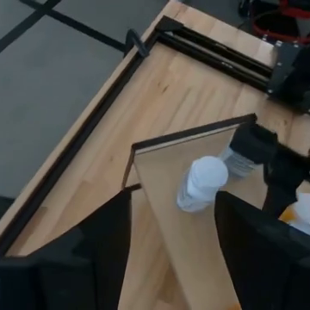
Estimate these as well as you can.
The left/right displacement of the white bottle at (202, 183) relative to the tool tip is 4 centimetres right.
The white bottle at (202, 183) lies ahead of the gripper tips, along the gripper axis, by 18 centimetres.
